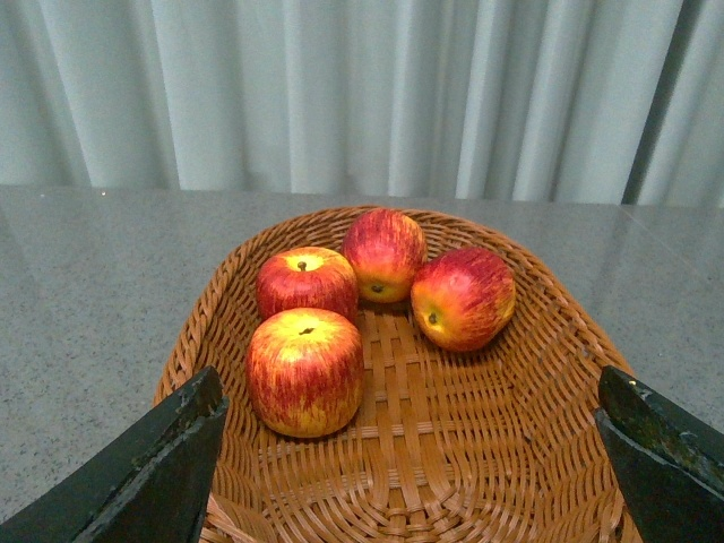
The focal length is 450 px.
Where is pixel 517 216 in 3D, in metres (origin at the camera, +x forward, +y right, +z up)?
(0.599, 0.207, 0.082)

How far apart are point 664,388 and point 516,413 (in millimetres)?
126

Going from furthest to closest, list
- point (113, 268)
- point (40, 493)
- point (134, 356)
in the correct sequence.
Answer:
point (113, 268) → point (134, 356) → point (40, 493)

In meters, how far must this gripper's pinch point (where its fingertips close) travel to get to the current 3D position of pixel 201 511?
0.05

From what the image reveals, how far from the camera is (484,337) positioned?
0.985 feet

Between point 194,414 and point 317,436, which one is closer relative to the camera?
point 194,414

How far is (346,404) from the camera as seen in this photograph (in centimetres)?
24.7

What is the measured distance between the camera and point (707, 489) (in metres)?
0.07

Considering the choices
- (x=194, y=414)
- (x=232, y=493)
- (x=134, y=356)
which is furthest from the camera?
(x=134, y=356)

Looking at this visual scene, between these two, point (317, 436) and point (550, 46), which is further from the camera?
point (550, 46)

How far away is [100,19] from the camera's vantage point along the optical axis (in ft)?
1.87

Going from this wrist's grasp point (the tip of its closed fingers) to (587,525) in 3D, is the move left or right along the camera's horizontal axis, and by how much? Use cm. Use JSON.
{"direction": "right", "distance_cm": 8.6}

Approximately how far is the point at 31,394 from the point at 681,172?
2.620ft

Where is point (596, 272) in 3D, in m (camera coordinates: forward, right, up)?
(0.466, 0.244, 0.006)

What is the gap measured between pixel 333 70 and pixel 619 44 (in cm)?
36.2

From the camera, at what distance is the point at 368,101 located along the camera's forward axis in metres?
0.63

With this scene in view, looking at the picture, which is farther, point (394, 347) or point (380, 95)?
point (380, 95)

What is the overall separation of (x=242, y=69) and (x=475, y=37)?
31.3 cm

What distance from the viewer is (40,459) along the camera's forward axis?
258mm

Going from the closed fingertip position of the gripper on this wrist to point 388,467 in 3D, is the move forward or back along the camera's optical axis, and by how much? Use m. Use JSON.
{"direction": "forward", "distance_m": 0.142}

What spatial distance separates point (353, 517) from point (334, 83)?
533 millimetres

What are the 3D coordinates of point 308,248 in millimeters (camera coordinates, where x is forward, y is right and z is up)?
(333, -39, 22)

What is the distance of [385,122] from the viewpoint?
62.8 cm

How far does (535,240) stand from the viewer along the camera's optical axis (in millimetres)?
534

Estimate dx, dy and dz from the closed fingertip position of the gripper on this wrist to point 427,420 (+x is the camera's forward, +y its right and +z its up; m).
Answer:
(0.172, 0.031, -0.065)

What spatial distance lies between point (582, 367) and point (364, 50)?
1.662ft

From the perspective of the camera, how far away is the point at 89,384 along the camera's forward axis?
31.2cm
